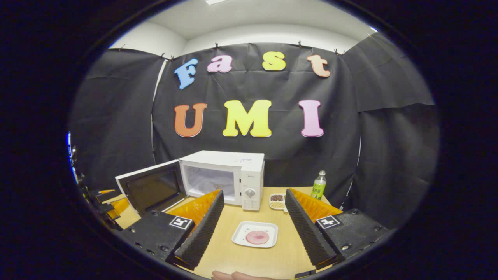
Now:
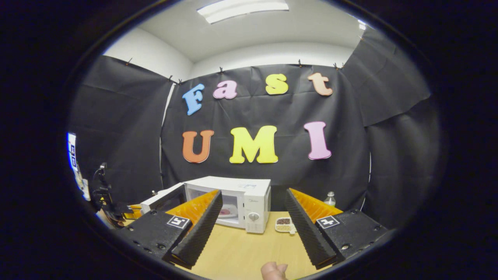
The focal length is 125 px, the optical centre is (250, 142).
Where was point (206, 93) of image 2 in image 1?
[200, 67]
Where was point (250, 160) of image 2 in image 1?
[244, 133]
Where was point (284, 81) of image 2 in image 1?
[282, 58]
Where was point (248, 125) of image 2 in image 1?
[243, 98]
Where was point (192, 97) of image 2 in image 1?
[184, 71]
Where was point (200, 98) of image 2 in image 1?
[193, 72]
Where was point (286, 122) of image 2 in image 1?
[282, 97]
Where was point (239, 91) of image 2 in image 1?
[234, 65]
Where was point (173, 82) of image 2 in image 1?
[165, 59]
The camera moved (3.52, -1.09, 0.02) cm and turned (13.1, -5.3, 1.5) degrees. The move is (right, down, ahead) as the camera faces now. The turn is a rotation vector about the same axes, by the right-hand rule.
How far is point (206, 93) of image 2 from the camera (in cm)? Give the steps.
Match in image 1: (200, 67)
Lens distortion: too large to triangulate
Depth ≈ 109.1 cm
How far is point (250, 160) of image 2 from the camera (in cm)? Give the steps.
Match in image 1: (244, 133)
Lens distortion: small
Corrected for the turn = (244, 133) rotated by (-13.1, 5.3, -1.5) degrees = (256, 162)
Shift in x = 256 − 250 = 6 px, too small to triangulate
Depth ≈ 87.5 cm
